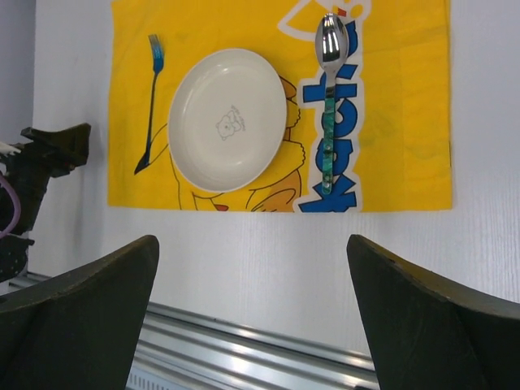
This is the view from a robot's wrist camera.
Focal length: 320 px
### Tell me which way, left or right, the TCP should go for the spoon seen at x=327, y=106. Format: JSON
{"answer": "right"}

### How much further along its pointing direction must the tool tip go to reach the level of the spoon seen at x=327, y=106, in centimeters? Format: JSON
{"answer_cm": 25.3}

